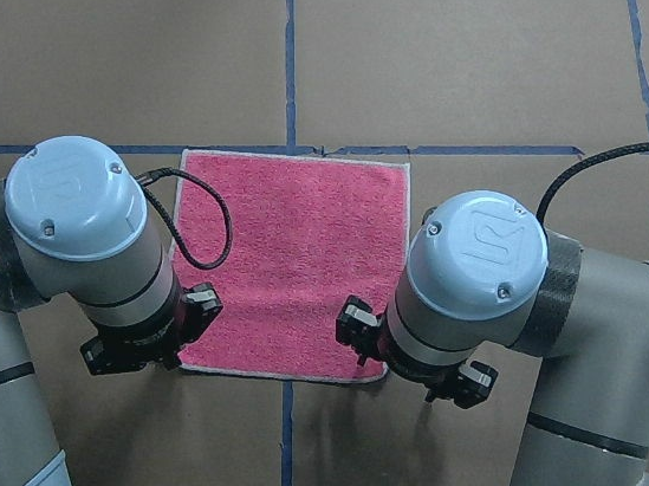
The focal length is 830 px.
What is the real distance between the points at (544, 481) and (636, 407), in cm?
7.1
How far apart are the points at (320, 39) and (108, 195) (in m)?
0.518
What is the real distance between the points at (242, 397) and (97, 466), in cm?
15.1
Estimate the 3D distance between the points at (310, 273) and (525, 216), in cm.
37.9
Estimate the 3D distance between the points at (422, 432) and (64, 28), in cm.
60.0
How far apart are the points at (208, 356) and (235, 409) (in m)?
0.059
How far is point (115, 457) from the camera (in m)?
0.783
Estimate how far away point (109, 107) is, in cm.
92.1
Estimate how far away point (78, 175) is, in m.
0.494
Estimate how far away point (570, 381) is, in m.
0.503
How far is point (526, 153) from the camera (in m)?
0.898
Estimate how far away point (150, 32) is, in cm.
94.4
